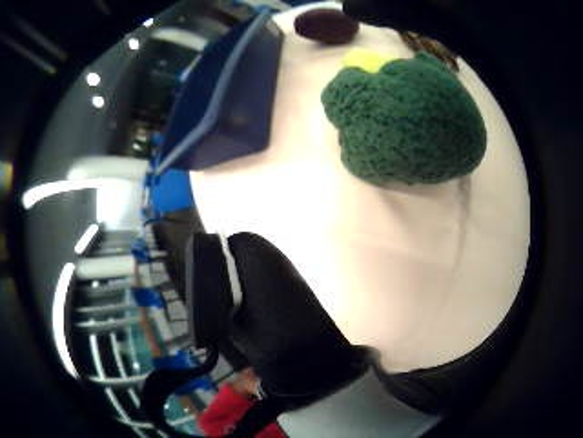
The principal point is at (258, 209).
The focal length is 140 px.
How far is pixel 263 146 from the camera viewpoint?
0.157 metres

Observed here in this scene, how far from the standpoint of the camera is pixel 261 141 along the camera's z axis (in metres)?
0.152
